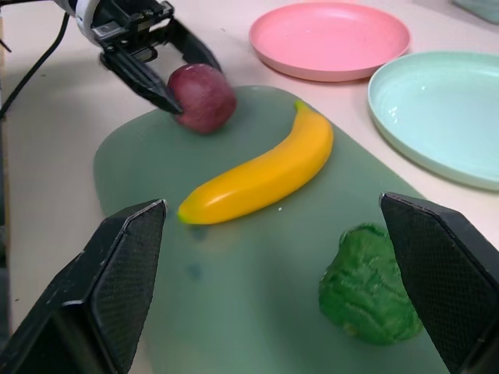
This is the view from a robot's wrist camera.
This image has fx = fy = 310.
* **the maroon fruit grasp width (cm):** 4.5
* **distance between the maroon fruit at [203, 93] and the yellow banana at [257, 183] (cm):** 9.0
* **the yellow banana vs the maroon fruit nearer:** yellow banana
